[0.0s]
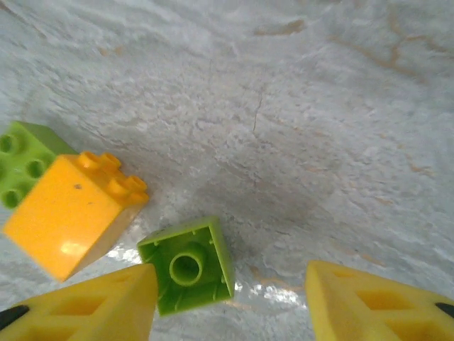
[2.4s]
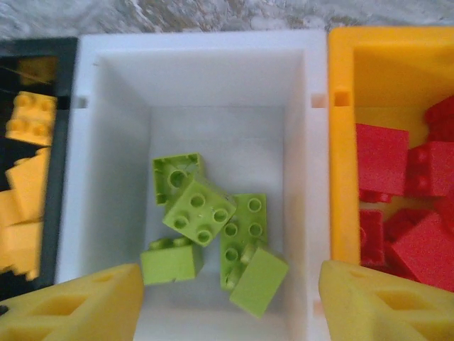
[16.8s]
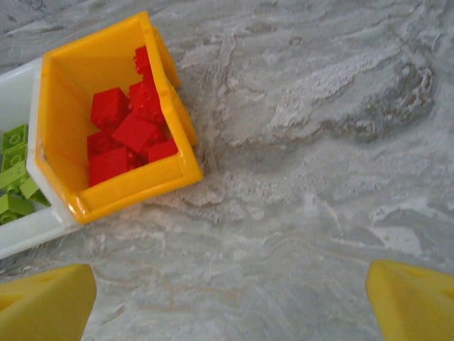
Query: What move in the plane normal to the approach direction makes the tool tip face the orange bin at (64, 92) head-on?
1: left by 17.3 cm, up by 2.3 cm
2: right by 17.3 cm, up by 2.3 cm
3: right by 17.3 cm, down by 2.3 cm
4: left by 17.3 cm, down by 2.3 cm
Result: 1
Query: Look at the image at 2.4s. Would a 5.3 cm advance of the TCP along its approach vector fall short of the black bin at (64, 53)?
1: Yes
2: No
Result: 1
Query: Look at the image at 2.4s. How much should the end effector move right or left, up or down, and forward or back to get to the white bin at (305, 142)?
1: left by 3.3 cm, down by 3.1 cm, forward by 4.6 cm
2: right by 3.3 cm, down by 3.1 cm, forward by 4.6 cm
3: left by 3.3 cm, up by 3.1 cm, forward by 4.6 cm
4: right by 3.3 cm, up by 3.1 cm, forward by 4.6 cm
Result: 4
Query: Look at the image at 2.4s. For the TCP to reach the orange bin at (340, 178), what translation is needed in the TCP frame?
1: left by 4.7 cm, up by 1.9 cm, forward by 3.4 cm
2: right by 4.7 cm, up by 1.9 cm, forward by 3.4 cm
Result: 2
